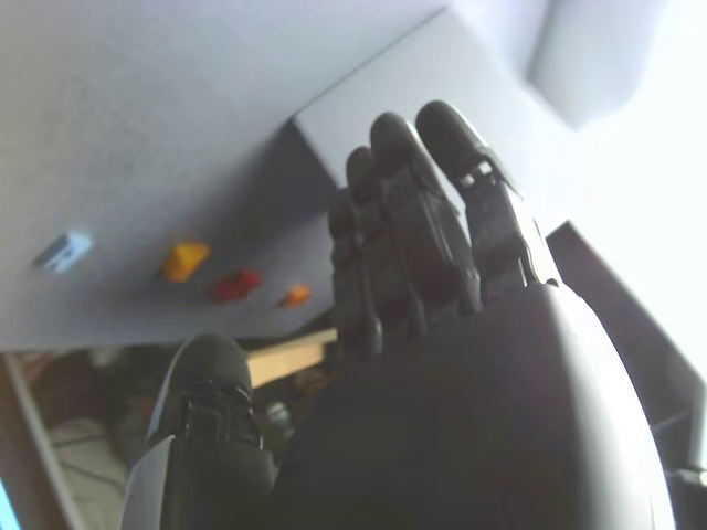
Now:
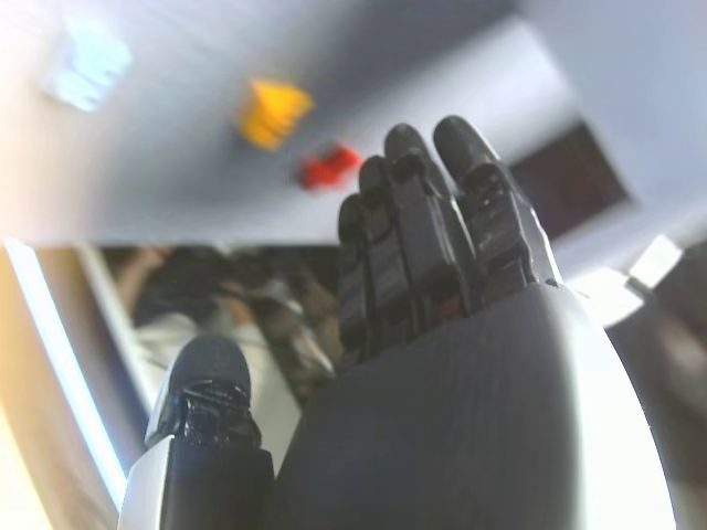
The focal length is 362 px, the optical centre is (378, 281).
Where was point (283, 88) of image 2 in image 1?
[193, 248]
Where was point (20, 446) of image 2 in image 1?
out of view
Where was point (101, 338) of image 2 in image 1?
[19, 441]
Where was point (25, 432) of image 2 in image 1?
out of view
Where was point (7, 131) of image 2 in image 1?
[5, 286]
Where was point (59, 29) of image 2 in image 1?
[56, 237]
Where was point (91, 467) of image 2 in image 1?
out of view
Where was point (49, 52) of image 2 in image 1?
[46, 247]
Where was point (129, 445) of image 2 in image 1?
out of view
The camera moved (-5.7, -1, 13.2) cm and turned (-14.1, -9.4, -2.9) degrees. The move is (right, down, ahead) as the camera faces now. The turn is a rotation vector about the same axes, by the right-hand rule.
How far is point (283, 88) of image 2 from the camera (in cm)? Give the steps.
Same point in image 1: (193, 248)
Lens distortion: small
Without the rotation = (193, 248) rotated by (14.1, 9.4, 2.9) degrees = (259, 152)
Disparity in y = 152 - 88 = 64 px
Pixels from centre = 152 - 281 = -129 px
Depth = (focal length * move down - pixels from centre * move ahead) / disparity = (362 * (-1) - (-129) * 13.2) / 64 = (-362 - (-1702.8)) / 64 = 1340.8 / 64 = 20.9 cm
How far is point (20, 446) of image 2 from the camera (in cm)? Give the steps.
Same point in image 1: out of view, so can't triangulate
Depth ~ 34.8 cm
